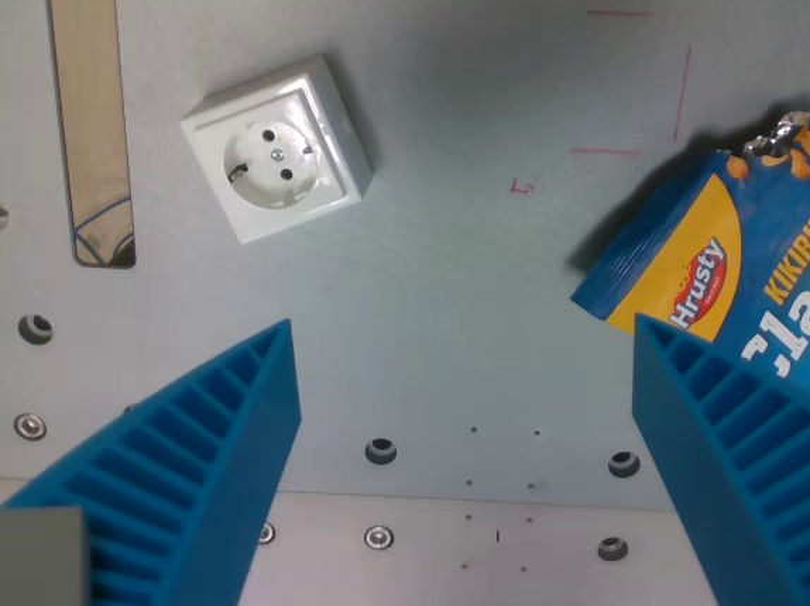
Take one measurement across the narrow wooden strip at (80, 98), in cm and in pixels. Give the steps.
Physical size ~ 3.1 cm
Endpoints: (57, 100), (122, 95)
Apparent size = sqrt((122 - 57)**2 + (100 - 95)**2) = 65 px
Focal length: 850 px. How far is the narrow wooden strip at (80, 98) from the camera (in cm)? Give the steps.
Depth = focal length * physical size / apparent size = 850 * 3.1 / 65 = 40.5 cm
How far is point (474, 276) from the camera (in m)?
0.457
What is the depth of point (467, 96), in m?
0.416
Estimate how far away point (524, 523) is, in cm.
52.9
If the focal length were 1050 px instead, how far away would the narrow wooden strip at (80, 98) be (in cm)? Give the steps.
Depth = focal length * physical size / apparent size = 1050 * 3.1 / 65 = 50.1 cm
